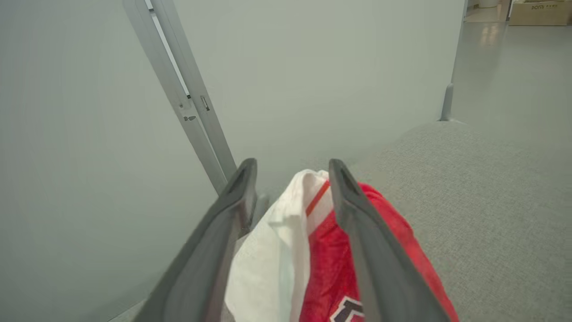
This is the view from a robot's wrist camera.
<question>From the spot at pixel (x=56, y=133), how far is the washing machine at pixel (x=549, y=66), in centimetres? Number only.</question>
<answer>Washing machine not visible.</answer>
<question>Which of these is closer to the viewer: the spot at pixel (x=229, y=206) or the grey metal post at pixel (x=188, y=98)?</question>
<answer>spot at pixel (x=229, y=206)</answer>
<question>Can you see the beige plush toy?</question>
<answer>No.</answer>
